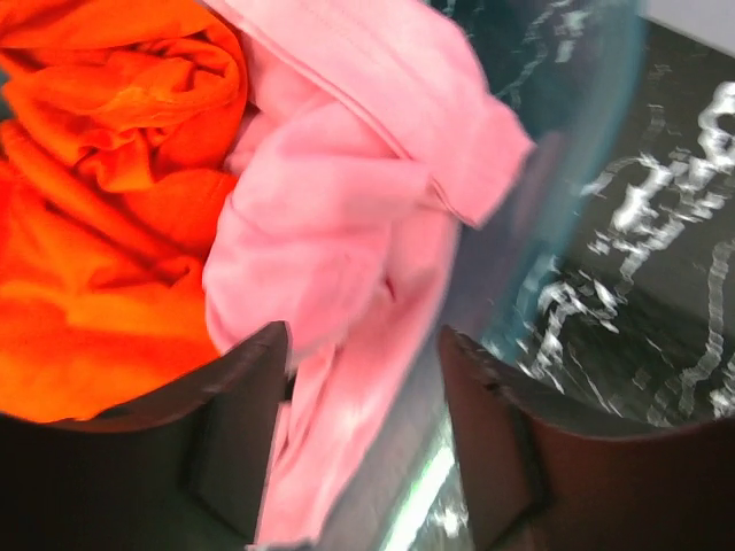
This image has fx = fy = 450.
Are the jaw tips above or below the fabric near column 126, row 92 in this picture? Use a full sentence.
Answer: In the picture, the jaw tips are below the fabric near column 126, row 92.
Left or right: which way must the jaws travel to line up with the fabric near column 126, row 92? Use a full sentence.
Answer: In this image, the fabric near column 126, row 92 sits on the gripper's left.
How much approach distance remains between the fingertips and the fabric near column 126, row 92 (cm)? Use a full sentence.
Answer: The approach depth from the fingertips to the fabric near column 126, row 92 is about 7.0 centimeters.
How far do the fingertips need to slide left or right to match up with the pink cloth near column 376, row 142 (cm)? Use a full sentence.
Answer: Seen from the wrist camera, the pink cloth is offset from the fingertips by 0.4 centimeters right.
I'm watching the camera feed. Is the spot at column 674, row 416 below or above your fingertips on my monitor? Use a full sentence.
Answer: The spot at column 674, row 416 appears below the fingertips in the frame.
